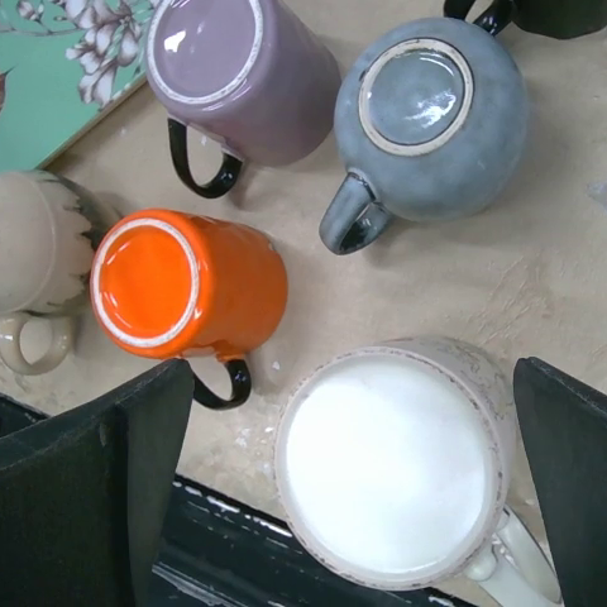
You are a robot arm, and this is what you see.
[request] Should I advise someone starting from the orange mug at (189,277) to search to the right in the image for the handle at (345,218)?
[reply] yes
[request] Suppose the robot picks up the orange mug at (189,277), then the handle. Which way does its hand move between the picks, left or right?
[reply] right
